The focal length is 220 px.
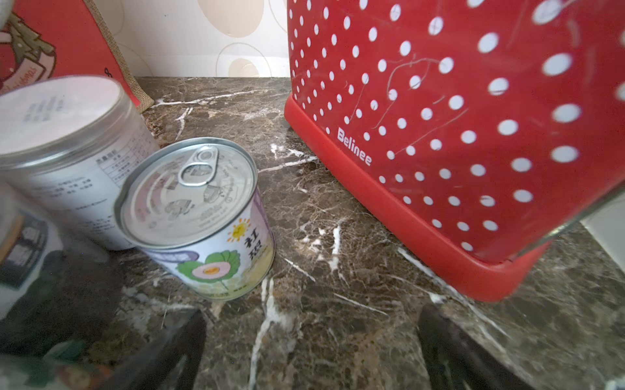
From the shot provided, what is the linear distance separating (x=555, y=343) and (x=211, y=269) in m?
0.228

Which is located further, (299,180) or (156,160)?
(299,180)

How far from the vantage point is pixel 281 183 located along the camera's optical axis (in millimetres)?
230

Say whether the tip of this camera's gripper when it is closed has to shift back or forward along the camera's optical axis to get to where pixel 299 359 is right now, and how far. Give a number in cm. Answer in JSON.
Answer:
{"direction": "forward", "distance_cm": 4.7}

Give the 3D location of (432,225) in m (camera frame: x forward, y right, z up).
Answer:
(0.149, 0.083, -0.020)

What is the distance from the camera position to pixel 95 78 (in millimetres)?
156

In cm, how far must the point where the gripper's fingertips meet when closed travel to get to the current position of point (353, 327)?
7.4

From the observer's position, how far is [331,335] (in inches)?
5.89

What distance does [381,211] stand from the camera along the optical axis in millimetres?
176

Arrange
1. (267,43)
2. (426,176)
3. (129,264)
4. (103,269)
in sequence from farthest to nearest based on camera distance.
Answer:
(267,43) > (129,264) > (103,269) > (426,176)

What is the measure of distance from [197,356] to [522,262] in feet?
0.618

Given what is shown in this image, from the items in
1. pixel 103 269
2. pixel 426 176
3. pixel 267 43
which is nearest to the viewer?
pixel 426 176

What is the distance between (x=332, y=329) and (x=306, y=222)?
8.3 cm

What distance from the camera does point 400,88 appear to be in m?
0.124

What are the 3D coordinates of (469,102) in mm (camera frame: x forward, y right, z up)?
(101, 73, 39)

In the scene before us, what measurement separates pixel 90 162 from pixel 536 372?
0.301 m

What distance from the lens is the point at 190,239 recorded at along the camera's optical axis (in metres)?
0.103

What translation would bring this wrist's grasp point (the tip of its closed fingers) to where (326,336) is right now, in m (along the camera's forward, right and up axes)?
(0.054, 0.010, -0.041)

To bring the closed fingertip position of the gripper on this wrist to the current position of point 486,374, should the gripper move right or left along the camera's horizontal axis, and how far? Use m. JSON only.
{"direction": "right", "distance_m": 0.048}

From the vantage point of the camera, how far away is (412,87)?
118mm

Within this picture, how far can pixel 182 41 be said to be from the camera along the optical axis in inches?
14.99

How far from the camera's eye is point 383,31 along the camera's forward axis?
0.119 metres

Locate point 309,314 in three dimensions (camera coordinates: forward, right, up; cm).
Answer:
(15.8, -0.1, -8.1)

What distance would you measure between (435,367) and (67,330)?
203 millimetres

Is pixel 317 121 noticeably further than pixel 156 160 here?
Yes

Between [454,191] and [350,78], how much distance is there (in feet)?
0.314

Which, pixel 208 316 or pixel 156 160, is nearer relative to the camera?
pixel 156 160
